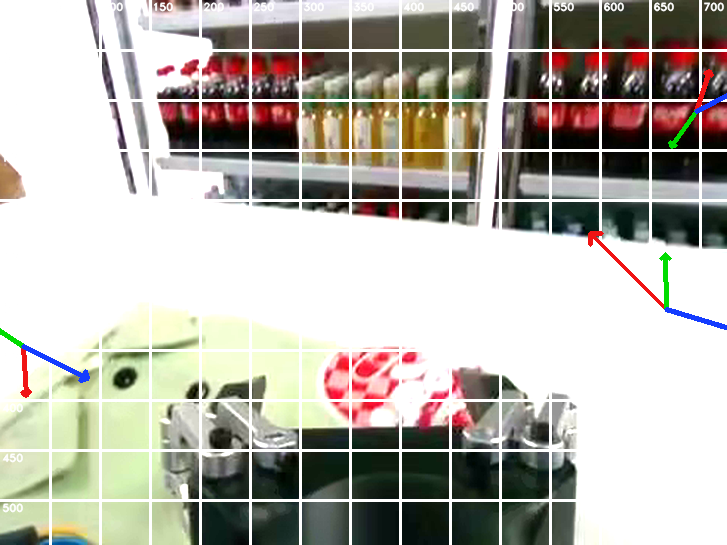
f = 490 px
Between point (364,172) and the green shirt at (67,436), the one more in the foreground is the green shirt at (67,436).
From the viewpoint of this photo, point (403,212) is 1252 mm away.
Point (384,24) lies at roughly 1306 mm from the camera.
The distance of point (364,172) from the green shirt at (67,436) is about 937 mm.
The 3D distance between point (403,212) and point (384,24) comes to 510 mm.
